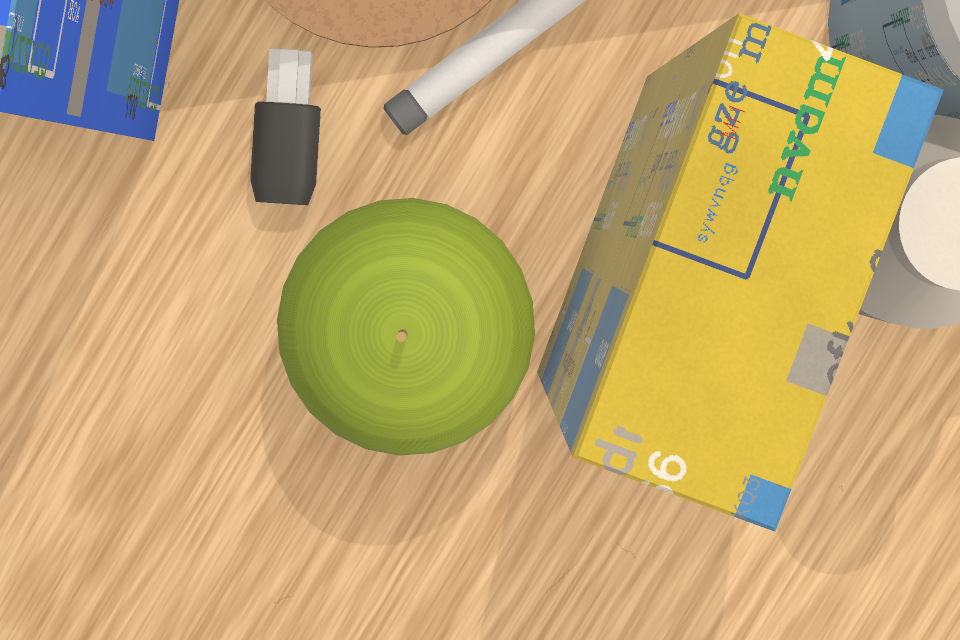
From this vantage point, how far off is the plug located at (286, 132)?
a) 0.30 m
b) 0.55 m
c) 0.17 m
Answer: b) 0.55 m
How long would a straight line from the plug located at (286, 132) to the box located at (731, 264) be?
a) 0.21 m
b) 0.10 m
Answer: a) 0.21 m
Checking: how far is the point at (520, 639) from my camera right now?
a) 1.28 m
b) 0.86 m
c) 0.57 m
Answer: c) 0.57 m
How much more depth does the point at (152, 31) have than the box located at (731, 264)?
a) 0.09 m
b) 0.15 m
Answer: b) 0.15 m
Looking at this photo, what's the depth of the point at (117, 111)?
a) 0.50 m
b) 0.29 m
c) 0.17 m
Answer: a) 0.50 m
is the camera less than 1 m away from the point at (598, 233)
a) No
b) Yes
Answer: b) Yes
